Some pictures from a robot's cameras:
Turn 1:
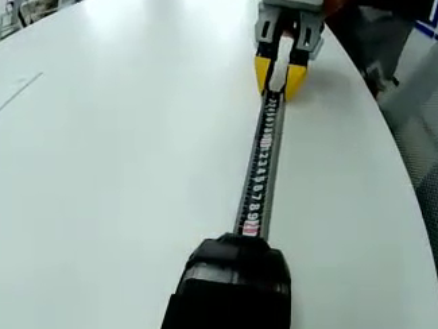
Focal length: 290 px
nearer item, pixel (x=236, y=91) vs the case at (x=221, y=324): The case at (x=221, y=324).
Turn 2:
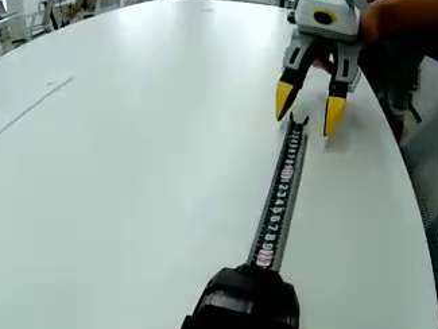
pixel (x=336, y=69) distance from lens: 32.8 cm.
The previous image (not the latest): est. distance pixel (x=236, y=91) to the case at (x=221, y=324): 32.3 cm.
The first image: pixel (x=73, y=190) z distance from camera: 23.8 cm.
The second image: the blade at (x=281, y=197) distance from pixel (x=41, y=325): 22.9 cm.
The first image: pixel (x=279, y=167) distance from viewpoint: 26.2 cm.
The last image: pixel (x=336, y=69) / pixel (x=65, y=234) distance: 35.1 cm.
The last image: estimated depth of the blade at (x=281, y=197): 25.5 cm.
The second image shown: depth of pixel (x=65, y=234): 22.1 cm.
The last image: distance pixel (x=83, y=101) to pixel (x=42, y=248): 27.9 cm.
